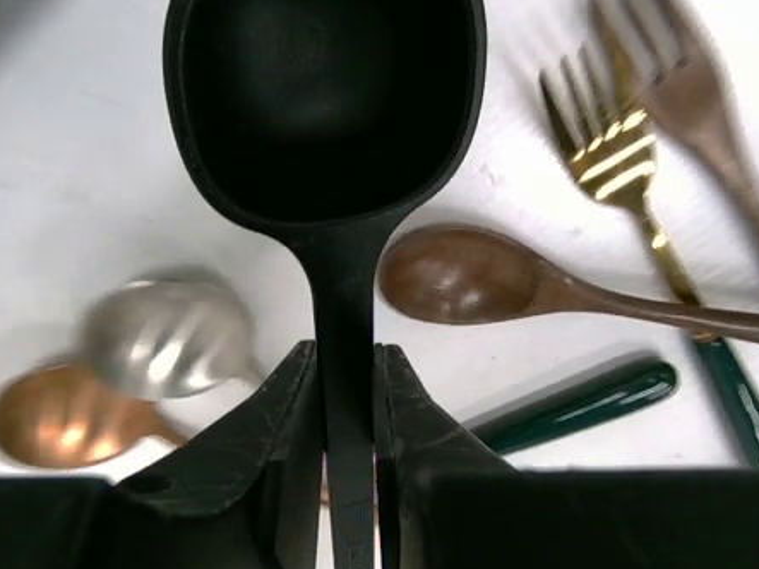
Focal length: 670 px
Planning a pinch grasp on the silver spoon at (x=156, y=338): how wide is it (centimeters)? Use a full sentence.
The real-world width of the silver spoon at (x=156, y=338) is close to 5.0 centimetres.
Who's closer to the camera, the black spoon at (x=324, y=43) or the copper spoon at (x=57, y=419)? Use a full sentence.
The nearer to the camera, of the black spoon at (x=324, y=43) and the copper spoon at (x=57, y=419), is the black spoon.
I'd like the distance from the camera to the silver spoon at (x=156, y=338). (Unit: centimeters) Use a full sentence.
The image puts the silver spoon at (x=156, y=338) at a depth of 19.3 centimetres.
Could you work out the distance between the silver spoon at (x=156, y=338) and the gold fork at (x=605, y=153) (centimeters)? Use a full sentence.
The vector from the silver spoon at (x=156, y=338) to the gold fork at (x=605, y=153) has a length of 13.8 centimetres.
